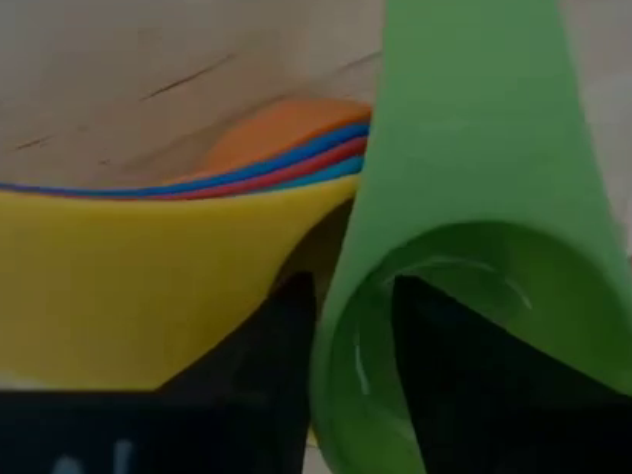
Estimate how far the yellow handle @ 80,294 sits to the left or right of the gripper tips. (in cm) Round it. Format: JSON Positive means right. Answer: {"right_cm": -5}
Does pointing the jaws straight at the yellow handle @ 80,294 require an upward or a downward shift in the gripper camera image? Format: JSON Answer: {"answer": "up"}
what depth is the yellow handle @ 80,294 at
(in cm) Round it. Format: JSON Answer: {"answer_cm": 9}
